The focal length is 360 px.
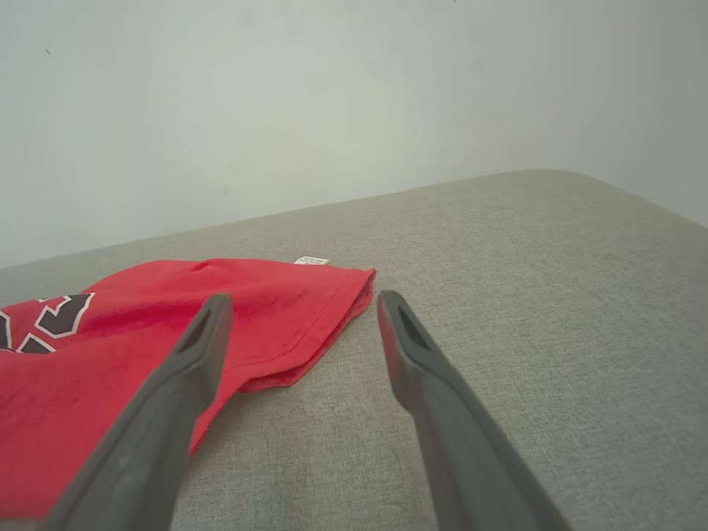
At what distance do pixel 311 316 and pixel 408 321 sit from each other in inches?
5.36

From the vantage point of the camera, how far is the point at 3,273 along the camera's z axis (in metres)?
0.41

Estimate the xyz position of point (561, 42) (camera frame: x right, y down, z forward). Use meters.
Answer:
(0.307, -0.330, 0.576)

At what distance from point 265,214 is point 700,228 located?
54.6 cm

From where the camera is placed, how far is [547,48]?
1.896ft

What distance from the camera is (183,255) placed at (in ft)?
1.22

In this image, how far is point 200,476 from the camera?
16.5 cm

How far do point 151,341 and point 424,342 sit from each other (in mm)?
201

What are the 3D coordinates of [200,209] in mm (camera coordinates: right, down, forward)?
(-263, -97, 613)

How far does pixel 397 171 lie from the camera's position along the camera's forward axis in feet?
2.07

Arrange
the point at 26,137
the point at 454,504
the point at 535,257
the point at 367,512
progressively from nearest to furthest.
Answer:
1. the point at 454,504
2. the point at 367,512
3. the point at 535,257
4. the point at 26,137

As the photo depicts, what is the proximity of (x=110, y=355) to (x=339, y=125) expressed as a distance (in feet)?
1.59

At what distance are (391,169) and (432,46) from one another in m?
0.18

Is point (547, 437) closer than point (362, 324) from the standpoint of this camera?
Yes

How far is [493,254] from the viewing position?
0.993 ft

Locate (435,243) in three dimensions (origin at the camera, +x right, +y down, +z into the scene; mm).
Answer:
(71, -18, 325)

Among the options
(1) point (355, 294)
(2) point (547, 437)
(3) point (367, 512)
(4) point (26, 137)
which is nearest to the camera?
(3) point (367, 512)

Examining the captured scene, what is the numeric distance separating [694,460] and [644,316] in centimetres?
9.5

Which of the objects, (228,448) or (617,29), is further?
(617,29)

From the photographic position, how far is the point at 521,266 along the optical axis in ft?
0.93

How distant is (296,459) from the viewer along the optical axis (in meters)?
0.17

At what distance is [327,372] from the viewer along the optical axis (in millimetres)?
212

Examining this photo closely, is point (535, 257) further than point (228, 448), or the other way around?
point (535, 257)
